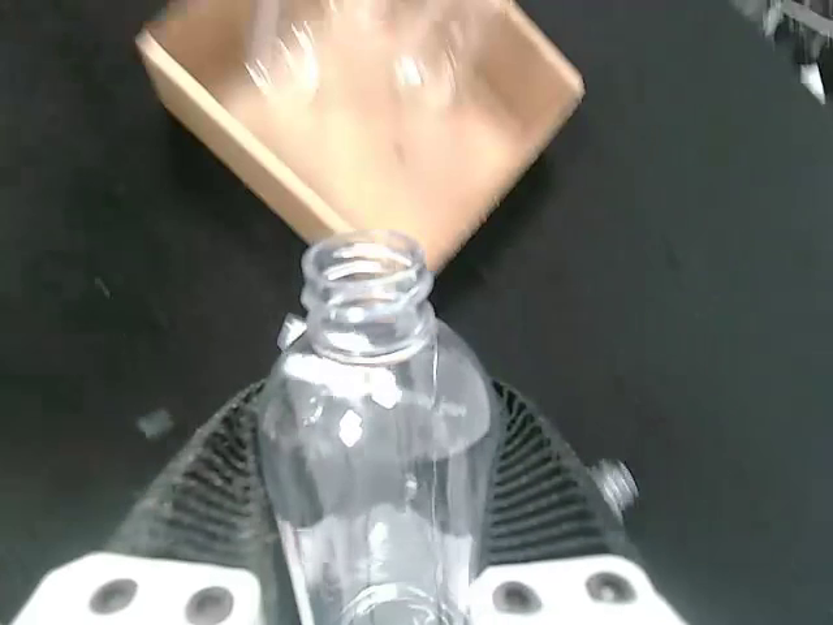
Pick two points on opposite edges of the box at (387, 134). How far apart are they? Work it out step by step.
Real span ~ 18.5 cm
Edges: (193, 132), (551, 137)
Apparent span = sqrt((551 - 193)**2 + (137 - 132)**2) = 358 px
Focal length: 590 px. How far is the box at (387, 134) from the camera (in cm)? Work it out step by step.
Distance = focal length * real span / apparent span = 590 * 18.5 / 358 = 30.5 cm
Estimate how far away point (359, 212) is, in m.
0.322
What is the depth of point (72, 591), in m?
0.073
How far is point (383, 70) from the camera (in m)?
0.336
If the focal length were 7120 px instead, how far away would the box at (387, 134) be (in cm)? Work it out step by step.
Distance = focal length * real span / apparent span = 7120 * 18.5 / 358 = 367.9 cm
